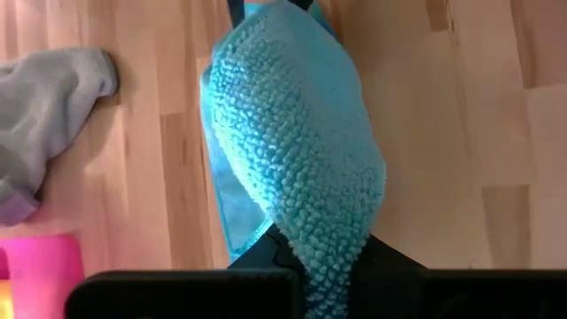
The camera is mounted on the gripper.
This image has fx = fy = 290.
Tell me the distance from the viewpoint to pixel x=72, y=198. 30.6 cm
Estimate the distance from the camera to pixel x=402, y=81. 24.1 cm
What's the depth of pixel x=176, y=125 in this frame? 28.6 cm
